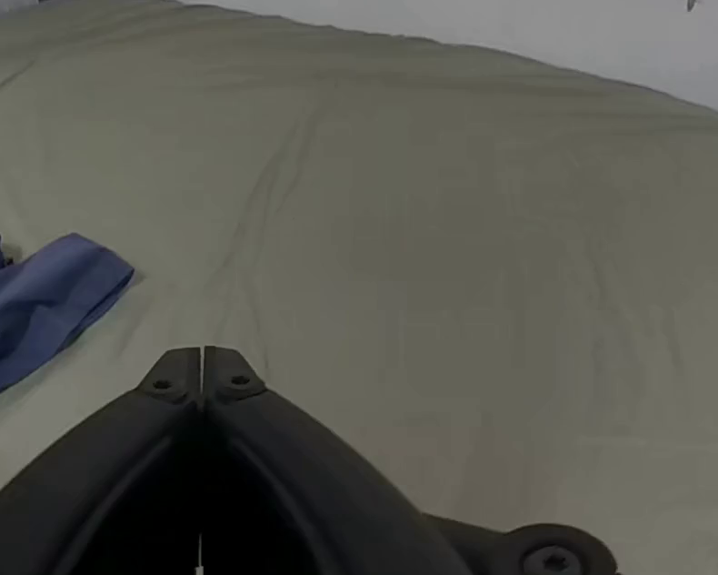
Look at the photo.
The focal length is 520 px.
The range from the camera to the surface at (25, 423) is 10.6 inches.
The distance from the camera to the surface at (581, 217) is 20.2 inches.
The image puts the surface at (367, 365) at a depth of 14.0 inches.
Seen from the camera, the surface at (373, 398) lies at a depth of 13.3 inches.
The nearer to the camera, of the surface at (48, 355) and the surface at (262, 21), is the surface at (48, 355).
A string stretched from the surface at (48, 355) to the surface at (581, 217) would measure 19.3 inches.
